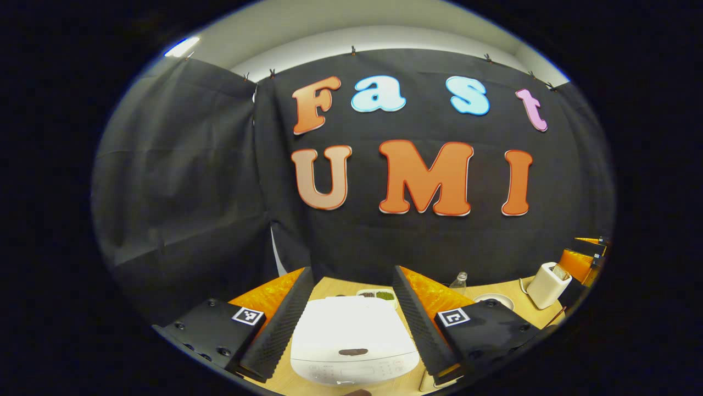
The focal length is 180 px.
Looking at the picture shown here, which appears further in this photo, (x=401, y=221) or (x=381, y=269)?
(x=381, y=269)

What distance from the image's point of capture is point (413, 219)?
0.659 meters

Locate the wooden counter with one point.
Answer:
(527, 308)

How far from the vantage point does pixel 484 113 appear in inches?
18.11

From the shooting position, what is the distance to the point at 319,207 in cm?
86.2

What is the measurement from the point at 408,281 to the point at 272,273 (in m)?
1.089

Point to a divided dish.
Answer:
(378, 295)

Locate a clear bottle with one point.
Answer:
[460, 280]

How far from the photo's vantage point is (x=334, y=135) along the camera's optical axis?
75.2 cm

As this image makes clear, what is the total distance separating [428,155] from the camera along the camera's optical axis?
0.592 meters

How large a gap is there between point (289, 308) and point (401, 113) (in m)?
0.755

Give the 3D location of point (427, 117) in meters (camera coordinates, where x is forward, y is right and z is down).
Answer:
(0.572, 0.296, -0.366)

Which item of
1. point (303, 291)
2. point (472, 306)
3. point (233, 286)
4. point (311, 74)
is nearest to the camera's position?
point (472, 306)

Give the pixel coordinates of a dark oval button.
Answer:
(353, 351)

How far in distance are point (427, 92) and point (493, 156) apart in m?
0.393

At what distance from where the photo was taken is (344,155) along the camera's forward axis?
29.32 inches

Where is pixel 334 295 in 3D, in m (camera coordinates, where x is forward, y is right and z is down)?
(0.640, -0.071, 0.456)

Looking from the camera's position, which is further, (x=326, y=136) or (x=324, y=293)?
(x=326, y=136)

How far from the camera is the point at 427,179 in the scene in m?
0.605

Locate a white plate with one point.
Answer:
(506, 299)

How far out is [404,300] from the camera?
0.351 ft

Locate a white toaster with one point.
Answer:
[545, 284]

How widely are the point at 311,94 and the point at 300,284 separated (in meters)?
0.987
